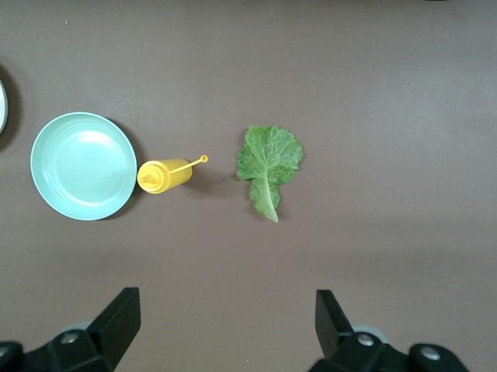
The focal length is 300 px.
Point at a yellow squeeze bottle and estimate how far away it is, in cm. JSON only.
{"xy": [159, 176], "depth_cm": 41.4}
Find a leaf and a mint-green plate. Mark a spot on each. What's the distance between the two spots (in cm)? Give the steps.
Leaf: pixel (272, 153), depth ≈ 53.7 cm
Mint-green plate: pixel (83, 159), depth ≈ 56.2 cm
Gap in the image plane ≈ 35.3 cm
Depth gap = 56.2 − 53.7 = 2.5 cm
Total distance = √(gap in the image plane² + depth gap²) = √(35.3² + 2.5²) = 35.4 cm
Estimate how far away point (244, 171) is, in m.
0.552
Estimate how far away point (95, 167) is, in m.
0.563
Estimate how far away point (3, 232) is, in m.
0.594
